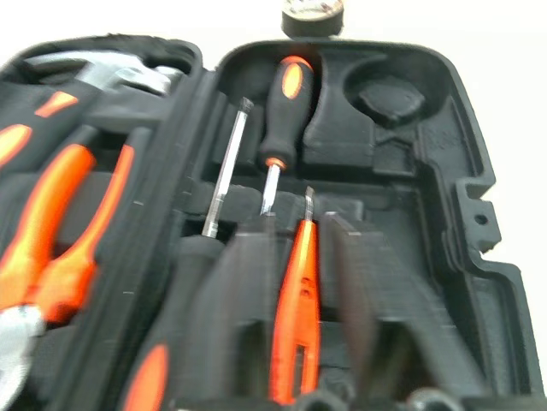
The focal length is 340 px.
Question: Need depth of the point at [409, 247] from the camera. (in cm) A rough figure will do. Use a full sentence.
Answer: The point at [409, 247] is at a depth of 15 cm.

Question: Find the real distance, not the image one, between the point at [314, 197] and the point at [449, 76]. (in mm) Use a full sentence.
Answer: The distance from the point at [314, 197] to the point at [449, 76] is 107 mm.

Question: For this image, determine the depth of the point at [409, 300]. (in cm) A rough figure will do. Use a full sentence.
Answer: The depth of the point at [409, 300] is 6 cm.

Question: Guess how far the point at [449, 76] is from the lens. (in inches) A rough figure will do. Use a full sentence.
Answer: Measured from the camera, the point at [449, 76] is 7 in away.

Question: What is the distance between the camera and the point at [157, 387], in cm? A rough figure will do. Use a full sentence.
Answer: The point at [157, 387] has a depth from the camera of 10 cm.

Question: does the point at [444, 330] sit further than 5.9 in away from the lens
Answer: no

